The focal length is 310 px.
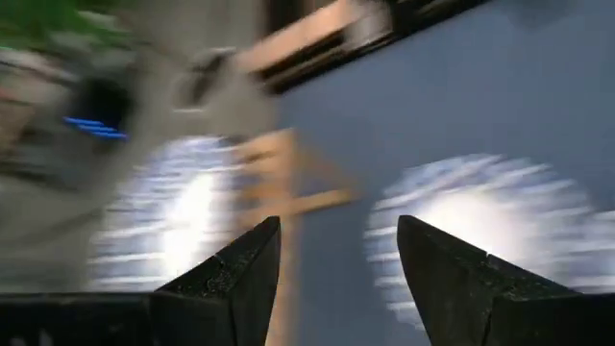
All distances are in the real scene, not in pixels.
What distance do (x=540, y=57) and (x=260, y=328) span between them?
49.3 centimetres

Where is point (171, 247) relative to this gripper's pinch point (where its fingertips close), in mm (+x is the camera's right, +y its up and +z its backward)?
(-148, -52, -199)

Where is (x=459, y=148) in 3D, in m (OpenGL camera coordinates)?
(0.202, 0.038, -0.418)

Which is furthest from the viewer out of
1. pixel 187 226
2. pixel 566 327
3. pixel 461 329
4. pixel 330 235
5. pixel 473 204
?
pixel 330 235

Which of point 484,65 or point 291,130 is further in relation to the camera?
point 291,130

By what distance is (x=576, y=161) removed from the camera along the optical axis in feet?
1.097

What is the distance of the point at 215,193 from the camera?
304mm

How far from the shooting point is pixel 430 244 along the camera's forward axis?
82 mm

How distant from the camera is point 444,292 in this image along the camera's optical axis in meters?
0.075

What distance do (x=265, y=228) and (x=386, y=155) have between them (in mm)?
412

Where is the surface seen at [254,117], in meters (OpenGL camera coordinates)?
(-0.101, 0.106, -0.563)

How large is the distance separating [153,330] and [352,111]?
550 mm

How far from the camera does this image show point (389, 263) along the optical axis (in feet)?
1.335

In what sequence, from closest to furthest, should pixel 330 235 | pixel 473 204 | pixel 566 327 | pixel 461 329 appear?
pixel 566 327 < pixel 461 329 < pixel 473 204 < pixel 330 235

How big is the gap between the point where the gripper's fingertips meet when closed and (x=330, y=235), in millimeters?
377

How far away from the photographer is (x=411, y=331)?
1.178ft

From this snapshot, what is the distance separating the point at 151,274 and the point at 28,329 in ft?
1.029

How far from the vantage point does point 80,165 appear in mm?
2829

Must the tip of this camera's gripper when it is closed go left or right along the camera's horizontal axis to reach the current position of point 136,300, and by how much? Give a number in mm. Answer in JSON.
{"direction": "left", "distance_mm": 30}

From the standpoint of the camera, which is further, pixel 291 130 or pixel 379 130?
pixel 291 130

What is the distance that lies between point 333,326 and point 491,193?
0.263 m

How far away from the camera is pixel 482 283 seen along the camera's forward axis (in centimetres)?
6.1

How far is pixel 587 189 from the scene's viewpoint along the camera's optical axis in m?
0.319

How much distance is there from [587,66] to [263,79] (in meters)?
0.558

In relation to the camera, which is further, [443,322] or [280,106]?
[280,106]

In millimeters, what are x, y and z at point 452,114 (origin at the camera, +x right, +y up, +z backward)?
(204, 88, -444)

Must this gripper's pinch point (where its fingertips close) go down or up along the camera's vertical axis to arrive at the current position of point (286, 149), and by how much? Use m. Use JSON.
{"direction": "up", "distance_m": 0.049}
